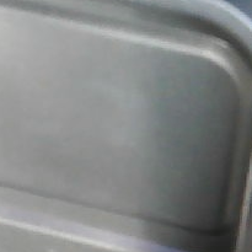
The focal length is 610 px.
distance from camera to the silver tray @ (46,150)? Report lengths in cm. 14.2
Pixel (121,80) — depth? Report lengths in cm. 12.8
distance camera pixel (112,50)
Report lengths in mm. 128
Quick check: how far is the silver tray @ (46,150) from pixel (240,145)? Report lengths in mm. 45
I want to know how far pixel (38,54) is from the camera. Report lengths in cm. 13.4
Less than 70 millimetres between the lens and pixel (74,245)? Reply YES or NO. NO.
